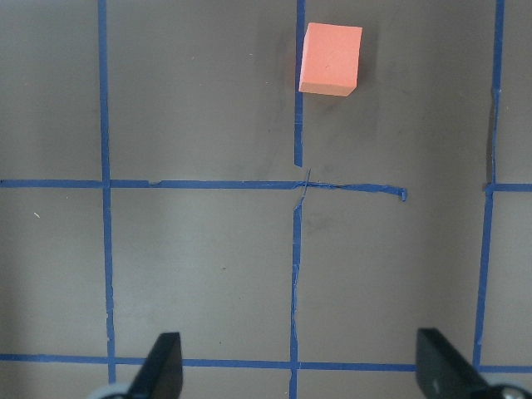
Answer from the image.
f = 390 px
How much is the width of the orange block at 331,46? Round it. 2 in
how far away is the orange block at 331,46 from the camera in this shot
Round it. 16 in
